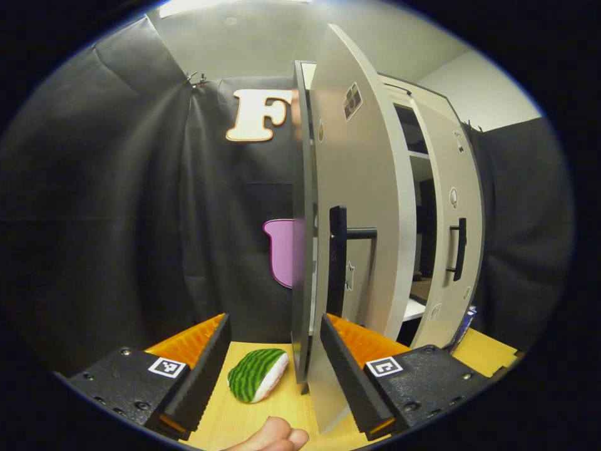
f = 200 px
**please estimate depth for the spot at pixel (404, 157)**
12.0 centimeters

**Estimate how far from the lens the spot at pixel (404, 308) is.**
12.0 centimeters

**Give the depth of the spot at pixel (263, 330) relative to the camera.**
72.6 centimeters

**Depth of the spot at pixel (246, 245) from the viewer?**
70.2 centimeters

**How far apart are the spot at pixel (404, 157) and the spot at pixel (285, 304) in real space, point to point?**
75.1 centimeters

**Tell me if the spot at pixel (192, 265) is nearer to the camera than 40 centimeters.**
nope

